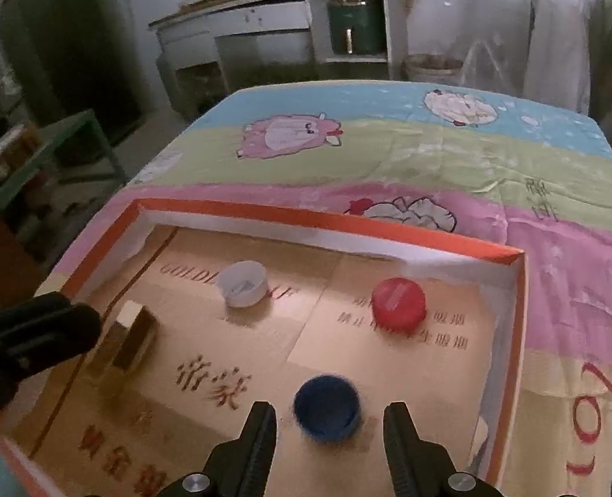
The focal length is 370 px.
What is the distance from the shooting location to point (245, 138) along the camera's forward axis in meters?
0.41

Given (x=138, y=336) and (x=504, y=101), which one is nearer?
(x=138, y=336)

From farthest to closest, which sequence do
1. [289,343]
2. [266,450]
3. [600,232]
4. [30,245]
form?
[30,245]
[600,232]
[289,343]
[266,450]

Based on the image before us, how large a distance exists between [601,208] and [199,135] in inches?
17.77

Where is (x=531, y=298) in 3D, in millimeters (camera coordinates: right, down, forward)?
(137, 25, 194)

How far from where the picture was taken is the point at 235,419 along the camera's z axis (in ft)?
0.56

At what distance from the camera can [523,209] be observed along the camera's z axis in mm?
251

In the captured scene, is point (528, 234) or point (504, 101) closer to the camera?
point (528, 234)

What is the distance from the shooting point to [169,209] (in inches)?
11.42

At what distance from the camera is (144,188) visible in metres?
0.38

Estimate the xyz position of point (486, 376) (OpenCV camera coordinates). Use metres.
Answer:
(0.090, 0.061, 0.158)

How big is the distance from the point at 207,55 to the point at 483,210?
5.974 feet

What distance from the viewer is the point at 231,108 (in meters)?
0.51

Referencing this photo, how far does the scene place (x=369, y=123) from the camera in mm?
379

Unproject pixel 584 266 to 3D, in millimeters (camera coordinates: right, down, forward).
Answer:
(191, 3, 203)

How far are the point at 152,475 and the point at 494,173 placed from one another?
335 mm

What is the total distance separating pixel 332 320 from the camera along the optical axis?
0.20m

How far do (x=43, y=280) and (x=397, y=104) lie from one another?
17.31 inches

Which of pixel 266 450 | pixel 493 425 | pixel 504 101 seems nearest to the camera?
pixel 266 450

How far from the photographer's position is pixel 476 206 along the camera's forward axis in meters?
0.26

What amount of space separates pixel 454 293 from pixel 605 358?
0.340 feet

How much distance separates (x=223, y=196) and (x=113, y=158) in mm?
1458

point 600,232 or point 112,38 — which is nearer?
point 600,232
